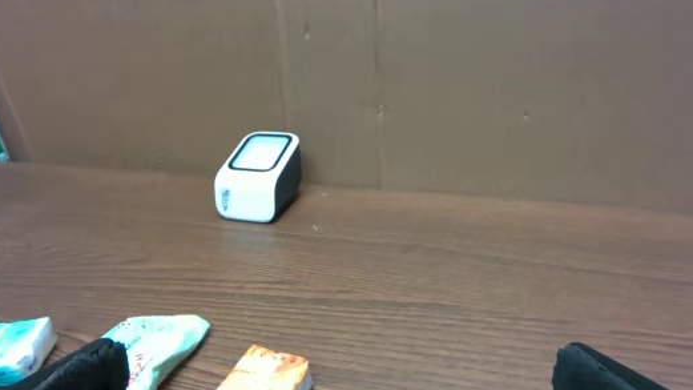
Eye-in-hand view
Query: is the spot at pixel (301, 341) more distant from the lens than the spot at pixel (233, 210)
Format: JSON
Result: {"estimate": false}
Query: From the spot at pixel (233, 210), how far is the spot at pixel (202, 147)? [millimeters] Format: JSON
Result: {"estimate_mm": 220}
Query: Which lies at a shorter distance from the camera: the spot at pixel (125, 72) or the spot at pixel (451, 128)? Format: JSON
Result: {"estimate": "spot at pixel (451, 128)"}
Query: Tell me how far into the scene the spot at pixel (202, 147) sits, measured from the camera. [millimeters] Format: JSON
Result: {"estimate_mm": 741}
